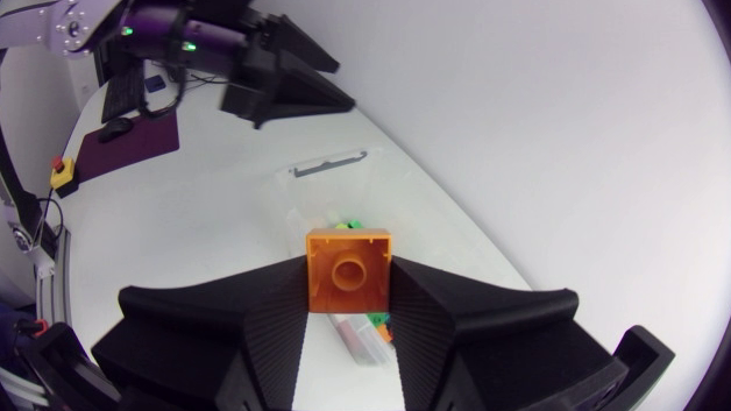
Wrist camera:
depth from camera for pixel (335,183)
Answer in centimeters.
Approximately 39.2cm.

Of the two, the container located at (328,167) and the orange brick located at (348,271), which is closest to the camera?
Pretty sure it's the orange brick.

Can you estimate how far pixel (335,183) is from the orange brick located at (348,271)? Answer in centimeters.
It's about 30.1cm.

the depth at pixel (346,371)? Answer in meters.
I'd estimate 0.331m.

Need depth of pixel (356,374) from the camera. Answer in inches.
13.1in from the camera.

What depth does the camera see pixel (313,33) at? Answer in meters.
That's 0.892m.

